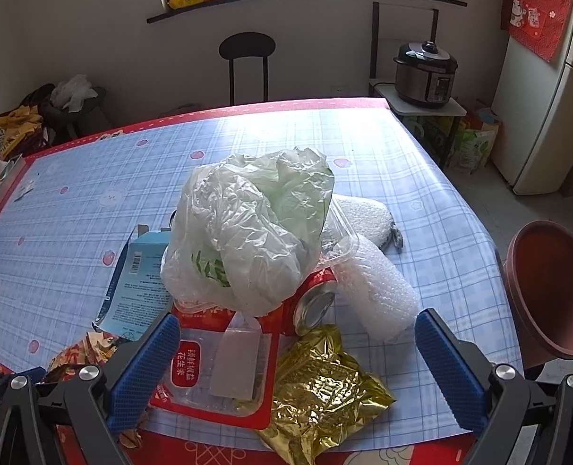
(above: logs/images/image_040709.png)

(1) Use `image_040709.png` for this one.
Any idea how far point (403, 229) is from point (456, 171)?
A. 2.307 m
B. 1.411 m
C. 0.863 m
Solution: B
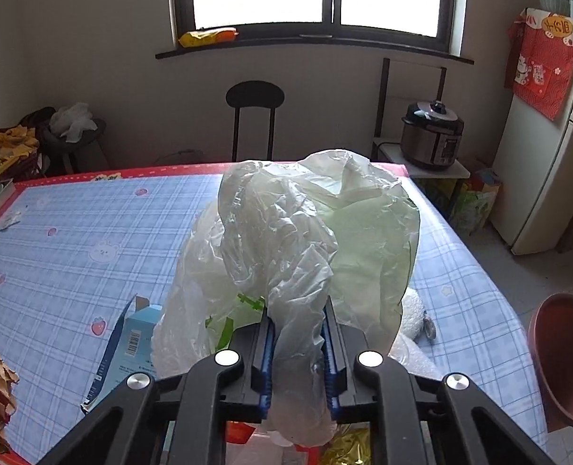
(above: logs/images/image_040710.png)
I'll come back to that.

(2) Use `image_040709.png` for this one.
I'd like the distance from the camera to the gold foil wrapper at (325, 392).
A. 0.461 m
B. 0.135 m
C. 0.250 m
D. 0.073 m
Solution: C
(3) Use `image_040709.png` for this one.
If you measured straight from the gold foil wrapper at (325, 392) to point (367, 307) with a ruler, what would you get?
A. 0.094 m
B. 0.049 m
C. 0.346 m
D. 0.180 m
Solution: A
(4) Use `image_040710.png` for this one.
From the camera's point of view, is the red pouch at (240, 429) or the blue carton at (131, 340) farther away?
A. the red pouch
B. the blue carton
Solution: B
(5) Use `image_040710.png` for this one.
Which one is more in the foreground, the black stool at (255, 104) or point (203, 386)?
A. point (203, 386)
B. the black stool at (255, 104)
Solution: A
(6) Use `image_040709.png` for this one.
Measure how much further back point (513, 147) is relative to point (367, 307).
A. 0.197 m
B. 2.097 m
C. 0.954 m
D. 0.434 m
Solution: C
